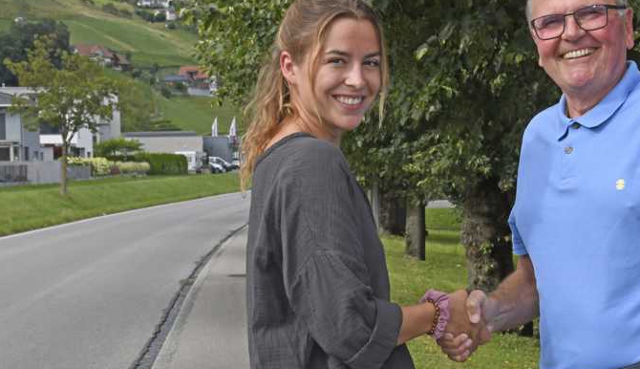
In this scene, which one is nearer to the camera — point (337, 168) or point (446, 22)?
point (337, 168)

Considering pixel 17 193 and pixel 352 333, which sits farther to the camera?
pixel 17 193

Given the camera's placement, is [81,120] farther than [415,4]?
Yes

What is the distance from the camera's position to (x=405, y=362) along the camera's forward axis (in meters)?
2.63

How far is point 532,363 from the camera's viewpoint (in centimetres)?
1299

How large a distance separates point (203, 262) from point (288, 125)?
19093mm

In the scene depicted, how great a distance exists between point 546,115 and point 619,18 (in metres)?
0.34

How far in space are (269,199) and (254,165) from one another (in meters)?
0.23

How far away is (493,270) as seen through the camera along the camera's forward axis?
16485mm

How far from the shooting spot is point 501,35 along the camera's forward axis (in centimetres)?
734

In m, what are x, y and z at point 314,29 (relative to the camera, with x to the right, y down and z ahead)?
(-0.01, -0.37, 2.71)

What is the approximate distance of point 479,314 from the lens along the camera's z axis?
3.14 m

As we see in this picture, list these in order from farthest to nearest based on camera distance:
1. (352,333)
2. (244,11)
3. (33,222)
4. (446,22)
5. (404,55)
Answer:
1. (33,222)
2. (244,11)
3. (404,55)
4. (446,22)
5. (352,333)

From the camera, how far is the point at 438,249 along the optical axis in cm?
3556

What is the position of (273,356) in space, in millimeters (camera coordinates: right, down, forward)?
(-104, 386, 2559)

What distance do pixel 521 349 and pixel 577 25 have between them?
12.3 meters

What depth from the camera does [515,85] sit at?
8823 mm

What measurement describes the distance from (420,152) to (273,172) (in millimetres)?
13532

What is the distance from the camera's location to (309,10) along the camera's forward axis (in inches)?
108

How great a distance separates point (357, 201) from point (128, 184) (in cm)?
5944

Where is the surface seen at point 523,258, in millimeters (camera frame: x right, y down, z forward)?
(579, 210, 3195)

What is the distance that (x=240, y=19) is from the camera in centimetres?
1096

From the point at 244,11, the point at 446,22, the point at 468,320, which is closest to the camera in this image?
the point at 468,320
